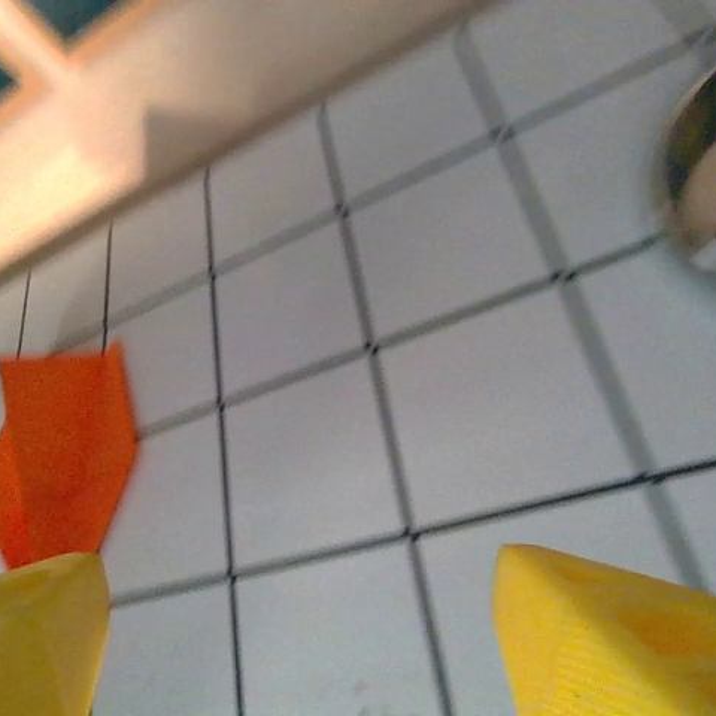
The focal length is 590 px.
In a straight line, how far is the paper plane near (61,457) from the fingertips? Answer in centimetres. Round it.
My estimate: 33 cm.

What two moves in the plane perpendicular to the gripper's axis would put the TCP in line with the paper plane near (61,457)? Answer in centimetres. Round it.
Move the gripper 15 cm left and 15 cm down.

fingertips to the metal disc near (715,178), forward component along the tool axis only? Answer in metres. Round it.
0.18 m in the pointing direction.

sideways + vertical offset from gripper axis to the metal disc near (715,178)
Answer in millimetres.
Aligning the claw with the metal disc near (715,178) in the end effector's frame takes 177 mm right and 33 mm up.

